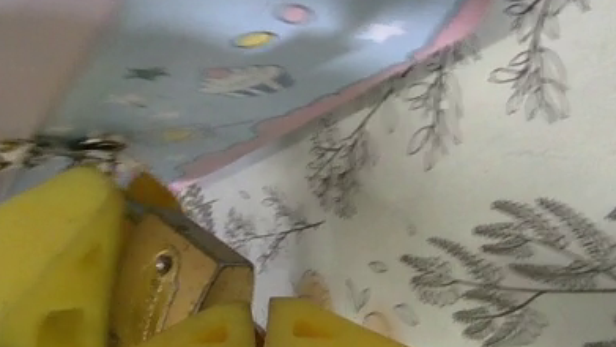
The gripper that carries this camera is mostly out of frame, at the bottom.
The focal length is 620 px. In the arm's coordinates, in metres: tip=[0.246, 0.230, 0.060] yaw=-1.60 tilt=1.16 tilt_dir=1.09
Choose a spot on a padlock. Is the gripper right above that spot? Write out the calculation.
Padlock: pixel (161, 295)
Going straight down, the gripper lands at: (482, 286)
Offset right in the image ≈ -0.020 m
Offset up in the image ≈ 0.001 m
Image right, in the arm's axes = (cos(yaw), sin(yaw)) = (cos(-1.60), sin(-1.60)) = (-0.029, -1.000)
Image up, in the arm's axes = (-sin(yaw), cos(yaw)) = (1.000, -0.029)
Move = offset right × image right + offset up × image up = -0.020 × (-0.029, -1.000) + 0.001 × (1.000, -0.029) = (0.002, 0.020) m
Target = tip + move = (0.246, 0.230) + (0.002, 0.020) = (0.248, 0.250) m
Length of the move = √(0.002² + 0.020²) = 0.02010 m
Lined up (within 0.02 m)? 0.02010 ≥ 0.02, so no
